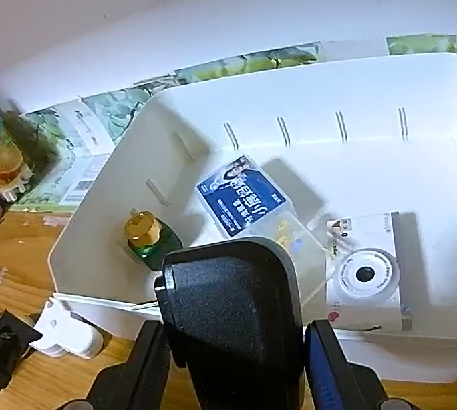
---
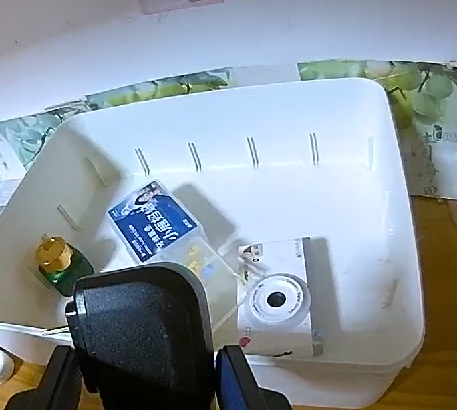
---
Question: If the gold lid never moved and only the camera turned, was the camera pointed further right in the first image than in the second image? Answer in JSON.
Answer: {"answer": "no"}

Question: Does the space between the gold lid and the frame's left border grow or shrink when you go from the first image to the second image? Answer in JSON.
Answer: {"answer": "shrink"}

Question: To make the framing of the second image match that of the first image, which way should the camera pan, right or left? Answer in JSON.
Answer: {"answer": "left"}

